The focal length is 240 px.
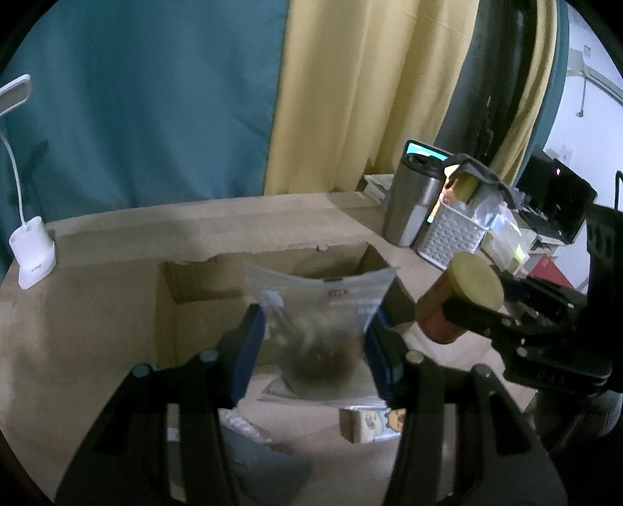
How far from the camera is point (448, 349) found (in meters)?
0.27

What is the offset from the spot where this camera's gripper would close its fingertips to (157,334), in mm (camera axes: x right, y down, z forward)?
(-131, 36, 35)

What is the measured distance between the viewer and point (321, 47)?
303 mm

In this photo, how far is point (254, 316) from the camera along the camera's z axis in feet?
0.33

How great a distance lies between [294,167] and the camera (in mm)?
482

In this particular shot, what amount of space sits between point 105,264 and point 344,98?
19.97 inches

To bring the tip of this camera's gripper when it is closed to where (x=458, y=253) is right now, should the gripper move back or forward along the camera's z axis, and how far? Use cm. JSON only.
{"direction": "forward", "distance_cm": 3.0}

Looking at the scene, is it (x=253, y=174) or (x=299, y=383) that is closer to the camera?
(x=299, y=383)

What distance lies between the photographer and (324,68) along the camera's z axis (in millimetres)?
333

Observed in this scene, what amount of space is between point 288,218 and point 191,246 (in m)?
0.19

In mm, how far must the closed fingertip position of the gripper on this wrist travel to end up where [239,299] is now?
177

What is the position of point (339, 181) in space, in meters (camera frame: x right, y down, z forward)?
(0.071, -0.170, 0.563)

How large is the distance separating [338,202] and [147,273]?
0.41 meters

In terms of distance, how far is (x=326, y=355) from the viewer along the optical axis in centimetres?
10.1

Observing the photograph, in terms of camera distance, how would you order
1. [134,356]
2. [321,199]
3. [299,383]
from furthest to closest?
[321,199]
[134,356]
[299,383]

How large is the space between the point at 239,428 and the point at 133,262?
0.28 m

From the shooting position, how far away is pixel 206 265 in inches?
9.45

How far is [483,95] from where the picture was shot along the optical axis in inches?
26.23

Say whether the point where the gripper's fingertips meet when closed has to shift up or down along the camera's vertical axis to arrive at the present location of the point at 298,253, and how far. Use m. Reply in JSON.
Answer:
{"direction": "up", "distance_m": 0.032}

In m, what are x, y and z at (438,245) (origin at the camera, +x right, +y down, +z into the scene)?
(0.230, -0.010, 0.386)

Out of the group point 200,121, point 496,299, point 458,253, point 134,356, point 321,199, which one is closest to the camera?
point 496,299

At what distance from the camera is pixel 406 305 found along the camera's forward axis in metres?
0.25

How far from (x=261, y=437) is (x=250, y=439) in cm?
2.4

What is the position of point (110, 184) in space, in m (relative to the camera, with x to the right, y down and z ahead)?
(-0.389, -0.130, 0.332)

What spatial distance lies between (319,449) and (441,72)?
70.9 cm

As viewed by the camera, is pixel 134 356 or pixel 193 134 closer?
pixel 134 356

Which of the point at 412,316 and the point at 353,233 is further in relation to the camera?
the point at 353,233
